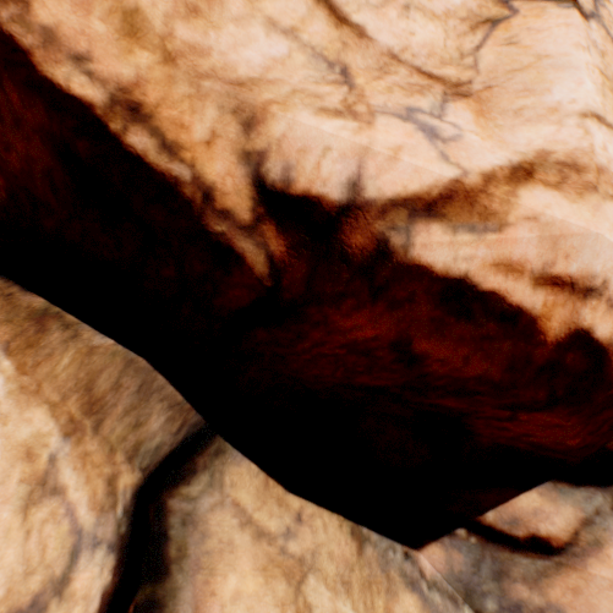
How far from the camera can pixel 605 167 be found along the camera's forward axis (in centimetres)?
330

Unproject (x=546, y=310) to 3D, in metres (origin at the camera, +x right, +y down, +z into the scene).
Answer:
(1.98, 0.02, 3.10)

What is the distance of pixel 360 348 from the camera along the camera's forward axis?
142 inches

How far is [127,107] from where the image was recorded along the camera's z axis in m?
2.94

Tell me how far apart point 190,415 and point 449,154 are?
11.6 feet

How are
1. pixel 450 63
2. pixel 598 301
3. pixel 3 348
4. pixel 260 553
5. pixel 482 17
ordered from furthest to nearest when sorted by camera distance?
1. pixel 482 17
2. pixel 450 63
3. pixel 260 553
4. pixel 3 348
5. pixel 598 301

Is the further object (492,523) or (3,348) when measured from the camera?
(492,523)

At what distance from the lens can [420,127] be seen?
3.27 meters

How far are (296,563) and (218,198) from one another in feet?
11.5

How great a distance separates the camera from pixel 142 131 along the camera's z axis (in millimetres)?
2992

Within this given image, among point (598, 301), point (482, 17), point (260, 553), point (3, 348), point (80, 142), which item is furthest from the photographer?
point (482, 17)

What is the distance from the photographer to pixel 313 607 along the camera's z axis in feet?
12.1

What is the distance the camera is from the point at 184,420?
165 inches

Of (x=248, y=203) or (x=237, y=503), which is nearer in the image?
(x=248, y=203)

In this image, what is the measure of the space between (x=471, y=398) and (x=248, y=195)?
2.75m

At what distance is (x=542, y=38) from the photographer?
4192mm

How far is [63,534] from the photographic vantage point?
2.94 m

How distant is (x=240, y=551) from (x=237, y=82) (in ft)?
13.7

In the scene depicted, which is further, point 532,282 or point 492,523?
point 492,523

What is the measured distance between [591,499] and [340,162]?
13.9 ft

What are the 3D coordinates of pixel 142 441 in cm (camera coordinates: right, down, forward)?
(-156, 128, 396)

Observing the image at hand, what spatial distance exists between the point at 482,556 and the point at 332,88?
17.0 feet

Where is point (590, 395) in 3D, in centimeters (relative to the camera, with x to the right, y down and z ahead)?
(252, 78, 335)
